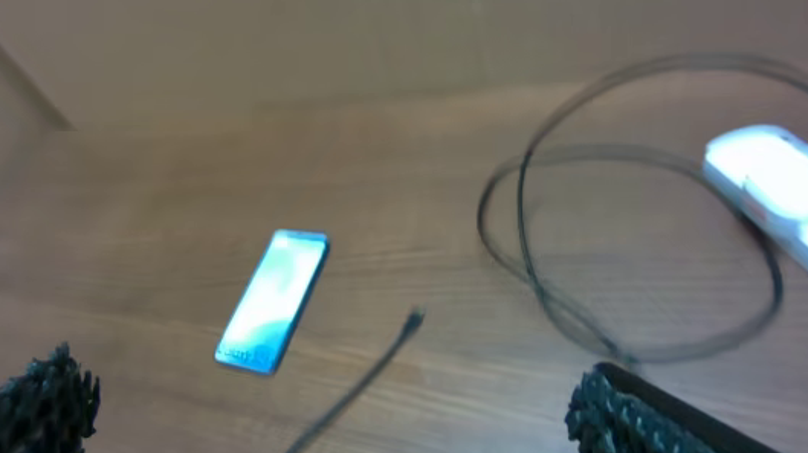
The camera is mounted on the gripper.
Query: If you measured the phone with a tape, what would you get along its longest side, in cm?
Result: 16.9 centimeters
